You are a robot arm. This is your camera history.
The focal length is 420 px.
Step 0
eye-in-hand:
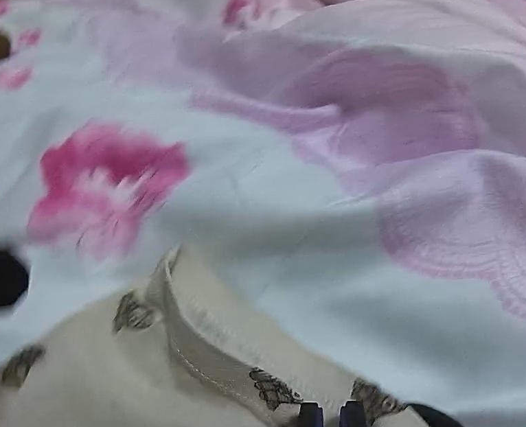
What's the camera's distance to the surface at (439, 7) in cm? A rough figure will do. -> approximately 33 cm
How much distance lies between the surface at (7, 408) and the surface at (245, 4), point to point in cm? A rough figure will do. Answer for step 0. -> approximately 46 cm
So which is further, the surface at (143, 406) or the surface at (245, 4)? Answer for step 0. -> the surface at (245, 4)
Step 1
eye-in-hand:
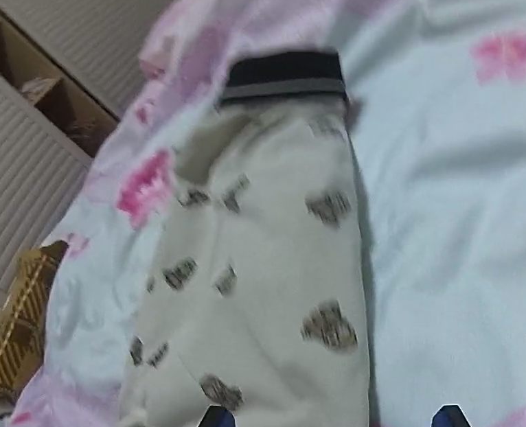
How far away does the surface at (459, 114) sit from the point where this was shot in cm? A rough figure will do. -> approximately 19 cm
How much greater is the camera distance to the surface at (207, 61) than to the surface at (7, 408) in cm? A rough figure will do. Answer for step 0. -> approximately 23 cm
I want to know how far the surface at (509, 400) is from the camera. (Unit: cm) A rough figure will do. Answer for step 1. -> approximately 11 cm
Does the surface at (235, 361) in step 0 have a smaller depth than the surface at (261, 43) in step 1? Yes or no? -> yes
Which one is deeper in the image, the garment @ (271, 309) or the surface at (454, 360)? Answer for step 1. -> the garment @ (271, 309)
